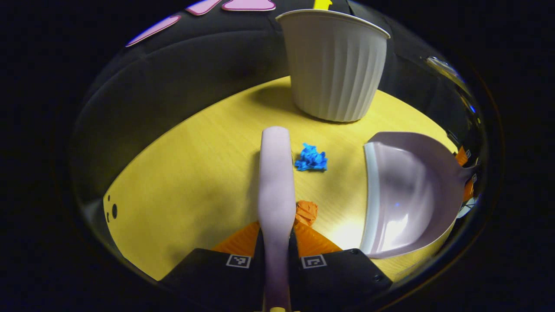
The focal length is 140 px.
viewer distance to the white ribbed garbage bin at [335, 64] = 14 centimetres
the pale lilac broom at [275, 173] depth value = 13 centimetres
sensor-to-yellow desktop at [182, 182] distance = 20 centimetres
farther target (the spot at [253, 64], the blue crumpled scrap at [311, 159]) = The spot at [253, 64]
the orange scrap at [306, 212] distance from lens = 15 centimetres
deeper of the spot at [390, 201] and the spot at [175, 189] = The spot at [175, 189]
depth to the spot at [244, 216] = 16 centimetres
